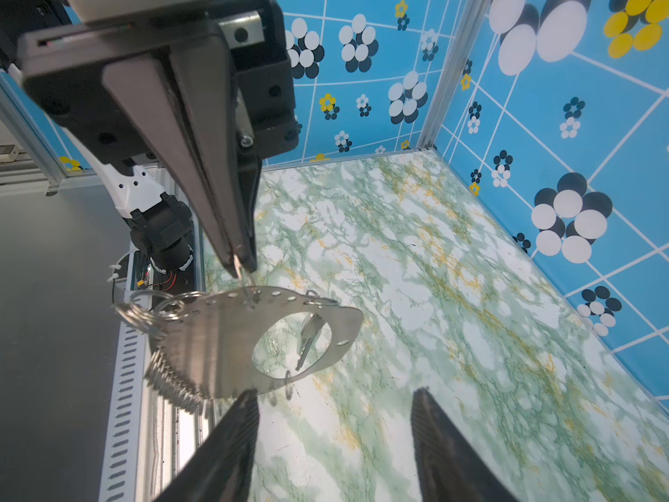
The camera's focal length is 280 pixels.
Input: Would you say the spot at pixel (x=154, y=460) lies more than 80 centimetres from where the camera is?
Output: no
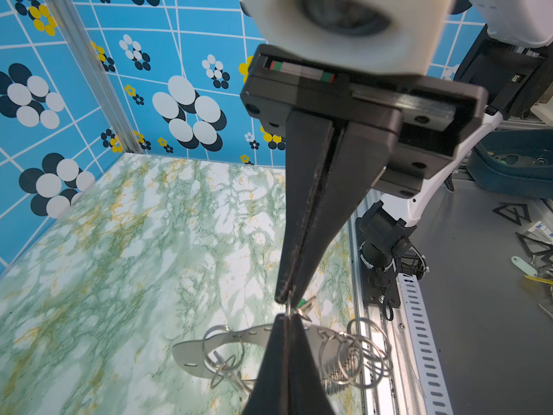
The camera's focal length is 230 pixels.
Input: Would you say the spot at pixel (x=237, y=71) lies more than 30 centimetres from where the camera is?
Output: yes
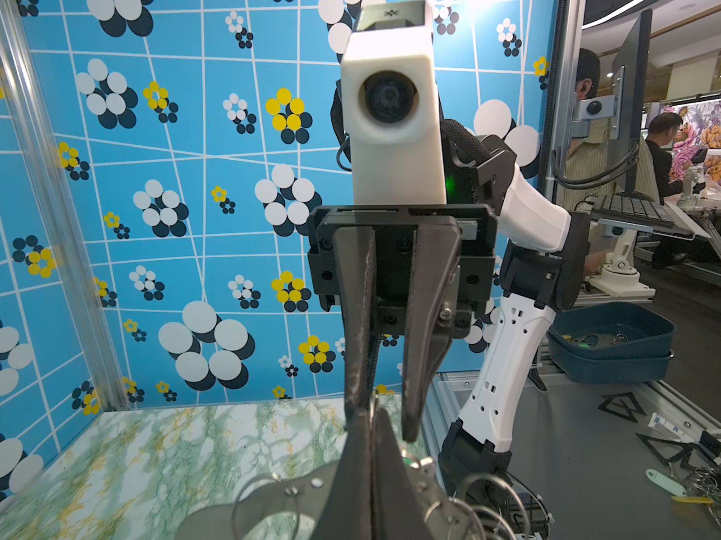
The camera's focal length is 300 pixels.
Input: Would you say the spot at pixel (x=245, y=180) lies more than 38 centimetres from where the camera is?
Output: yes
